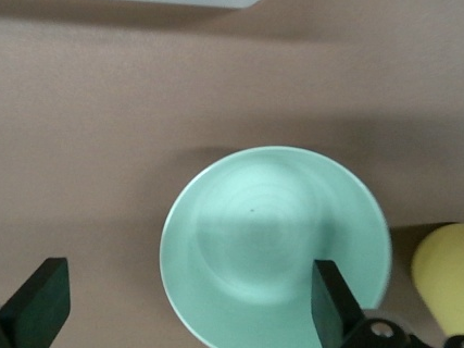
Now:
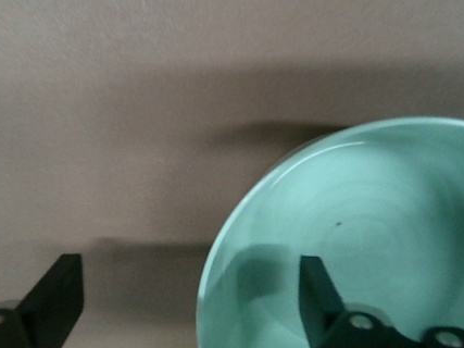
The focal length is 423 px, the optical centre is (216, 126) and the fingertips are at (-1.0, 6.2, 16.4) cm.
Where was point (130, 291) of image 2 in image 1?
[118, 250]
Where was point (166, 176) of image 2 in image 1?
[146, 179]
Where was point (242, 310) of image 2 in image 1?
[189, 262]
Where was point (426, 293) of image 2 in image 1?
[307, 256]
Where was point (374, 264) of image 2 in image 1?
[274, 237]
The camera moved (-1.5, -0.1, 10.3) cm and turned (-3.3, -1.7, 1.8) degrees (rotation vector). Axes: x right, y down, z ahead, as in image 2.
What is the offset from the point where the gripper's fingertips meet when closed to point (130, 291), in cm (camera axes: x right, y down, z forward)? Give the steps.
In image 1: (118, 250)
Lens distortion: small
Without the rotation = (118, 250) rotated by (3.3, 1.7, -1.8) degrees = (136, 226)
Parallax in y = 226 - 291 = -65 px
Pixels from centre = 226 - 126 = 100 px
Depth = (focal length * move down - pixels from centre * move ahead) / parallax = (423 * (-0.1) - 100 * 10.3) / (-65) = (-42.3 - 1030) / (-65) = -1072.3 / (-65) = 16.5 cm
Right of the camera = (x - centre x) * depth / focal length = (130 - 216) * 16.5 / 423 = -3.4 cm
Down from the camera = (y - centre y) * depth / focal length = (291 - 126) * 16.5 / 423 = 6.4 cm
From the fingertips = (right, down, depth) - fingertips = (-3.4, 6.4, 16.5) - (-1.0, 6.2, 16.4) = (-2.4, 0.2, 0.1) cm
Between the fingers? maybe
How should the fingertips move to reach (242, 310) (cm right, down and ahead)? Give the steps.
In image 1: (189, 262)
Lens distortion: small
Without the rotation = (189, 262) rotated by (3.3, 1.7, -1.8) degrees = (206, 236)
Parallax in y = 236 - 310 = -74 px
Pixels from centre = 236 - 126 = 110 px
Depth = (focal length * move down - pixels from centre * move ahead) / parallax = (423 * (-0.1) - 110 * 10.3) / (-74) = (-42.3 - 1133) / (-74) = -1175.3 / (-74) = 15.9 cm
Right of the camera = (x - centre x) * depth / focal length = (242 - 216) * 15.9 / 423 = 1.0 cm
Down from the camera = (y - centre y) * depth / focal length = (310 - 126) * 15.9 / 423 = 6.9 cm
From the fingertips = (right, down, depth) - fingertips = (1.0, 6.9, 15.9) - (-1.0, 6.2, 16.4) = (2.0, 0.7, -0.5) cm
Between the fingers? maybe
